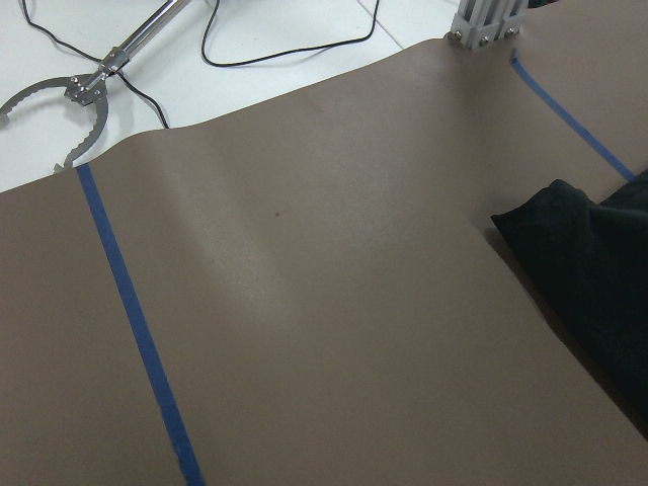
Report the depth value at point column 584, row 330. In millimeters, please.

320 mm

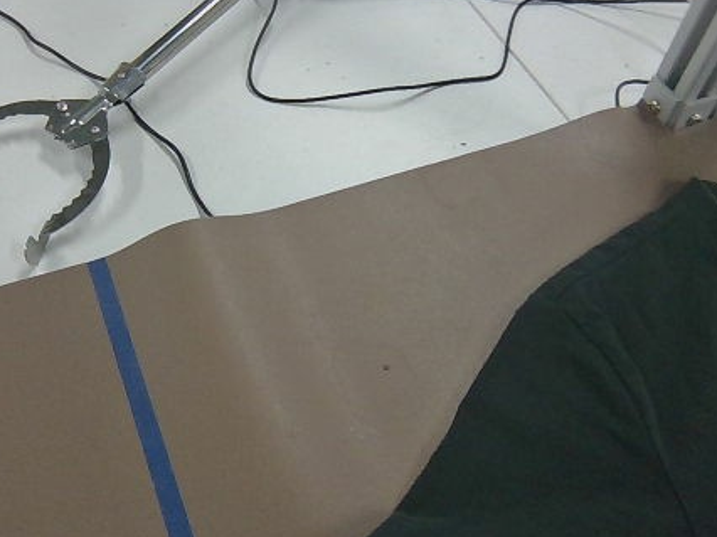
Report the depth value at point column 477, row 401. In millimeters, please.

393 mm

